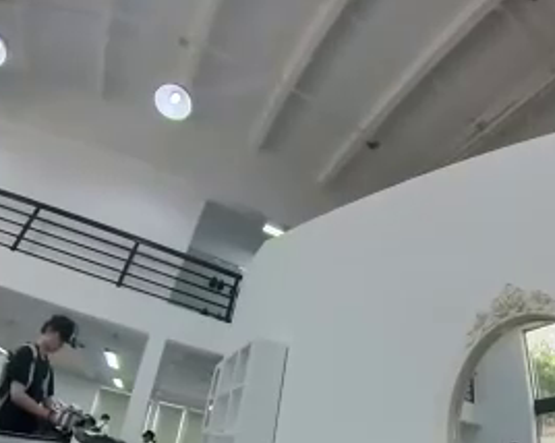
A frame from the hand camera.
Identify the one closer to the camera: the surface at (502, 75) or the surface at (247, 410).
surface at (247, 410)
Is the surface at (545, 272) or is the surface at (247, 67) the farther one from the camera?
surface at (247, 67)
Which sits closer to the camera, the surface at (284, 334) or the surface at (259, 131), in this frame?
surface at (284, 334)
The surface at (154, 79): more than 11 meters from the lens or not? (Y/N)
N
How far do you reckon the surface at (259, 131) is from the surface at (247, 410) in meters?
4.80
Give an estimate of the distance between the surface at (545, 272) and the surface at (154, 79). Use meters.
5.63
